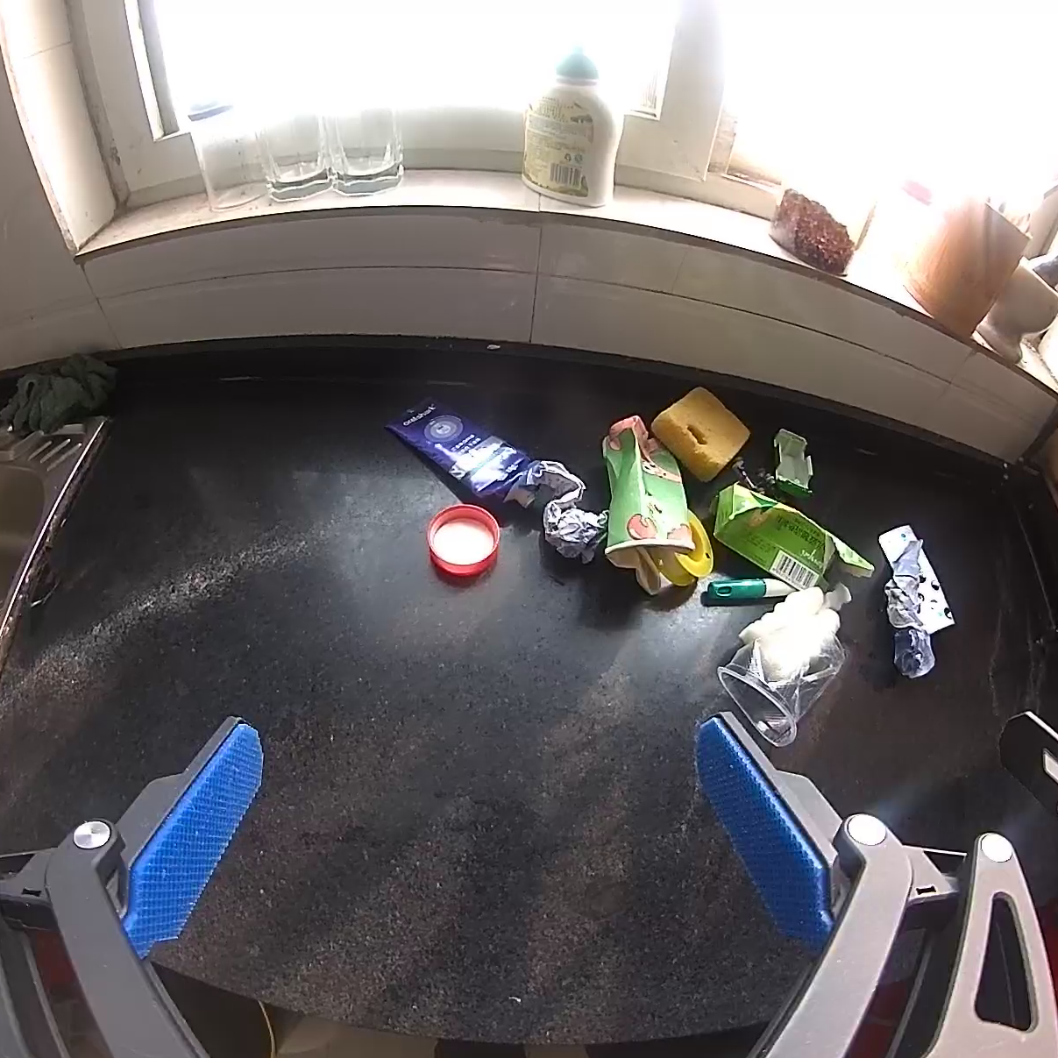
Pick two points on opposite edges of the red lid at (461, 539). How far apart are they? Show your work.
Real size ~ 5.3 cm
Endpoints: (427, 539), (498, 539)
Size in pixels = 498 - 427 = 71 px
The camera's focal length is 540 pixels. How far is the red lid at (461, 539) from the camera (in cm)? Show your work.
Distance = focal length * real size / size in pixels = 540 * 5.3 / 71 = 40.3 cm
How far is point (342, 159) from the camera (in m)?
0.35
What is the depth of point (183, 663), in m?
0.35
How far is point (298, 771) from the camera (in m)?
0.32
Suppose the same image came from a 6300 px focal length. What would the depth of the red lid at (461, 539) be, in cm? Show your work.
Distance = focal length * real size / size in pixels = 6300 * 5.3 / 71 = 470.3 cm
